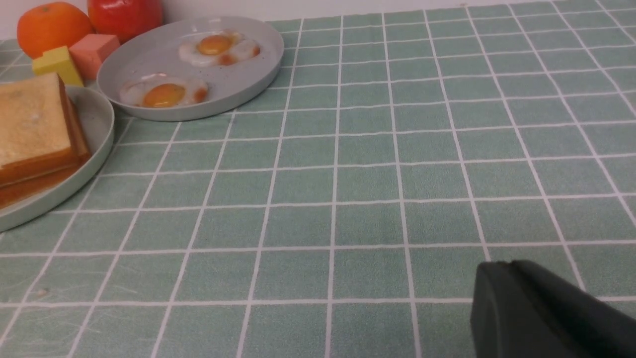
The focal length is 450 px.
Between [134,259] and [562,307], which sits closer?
[562,307]

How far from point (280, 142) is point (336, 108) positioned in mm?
64

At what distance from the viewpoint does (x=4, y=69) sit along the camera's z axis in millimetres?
515

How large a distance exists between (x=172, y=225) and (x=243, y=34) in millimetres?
276

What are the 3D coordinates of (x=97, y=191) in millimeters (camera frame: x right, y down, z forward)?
(-179, 3, 352)

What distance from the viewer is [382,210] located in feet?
1.021

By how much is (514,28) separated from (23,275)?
497 mm

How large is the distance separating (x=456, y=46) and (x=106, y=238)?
37.3 cm

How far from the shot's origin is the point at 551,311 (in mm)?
89

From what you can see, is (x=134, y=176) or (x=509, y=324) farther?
(x=134, y=176)

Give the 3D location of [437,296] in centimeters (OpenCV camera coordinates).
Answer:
(6.3, 6.2, 25.9)

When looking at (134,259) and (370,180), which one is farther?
(370,180)

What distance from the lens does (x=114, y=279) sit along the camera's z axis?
0.289 meters

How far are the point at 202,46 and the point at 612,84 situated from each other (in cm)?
40.0

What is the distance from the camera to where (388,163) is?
0.346m

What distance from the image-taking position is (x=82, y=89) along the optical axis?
1.393 feet

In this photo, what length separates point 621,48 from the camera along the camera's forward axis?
17.21 inches

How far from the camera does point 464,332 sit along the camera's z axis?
0.241 meters

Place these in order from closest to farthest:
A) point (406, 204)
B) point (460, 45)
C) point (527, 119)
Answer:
point (406, 204) < point (527, 119) < point (460, 45)

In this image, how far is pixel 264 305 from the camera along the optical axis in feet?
0.868

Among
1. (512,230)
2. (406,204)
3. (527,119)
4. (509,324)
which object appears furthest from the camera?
(527,119)

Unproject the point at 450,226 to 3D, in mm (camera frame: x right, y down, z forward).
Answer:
(81, 26, 295)

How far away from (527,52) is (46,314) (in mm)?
456
